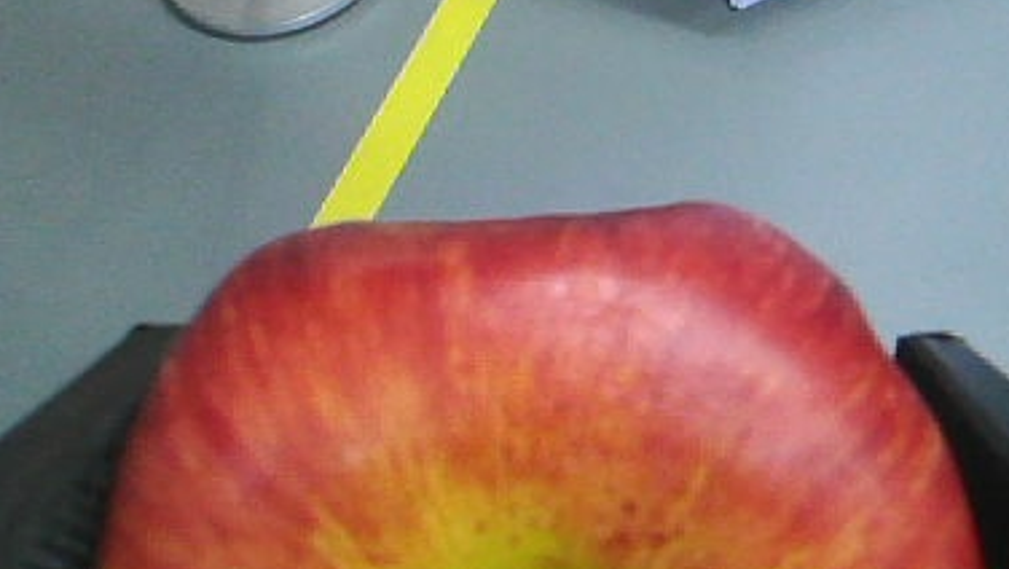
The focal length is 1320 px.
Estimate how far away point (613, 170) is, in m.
1.251
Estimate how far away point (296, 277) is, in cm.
10.0
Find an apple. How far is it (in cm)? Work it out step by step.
Pixel: (540, 497)
Opposite edges: (114, 492), (962, 492)
Apparent span = 962 - 114 = 848 px
Actual span ≈ 6.1 cm
Depth = focal length · actual span / apparent span = 1320 · 6.1 / 848 = 9.5 cm
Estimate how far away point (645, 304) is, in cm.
9.6
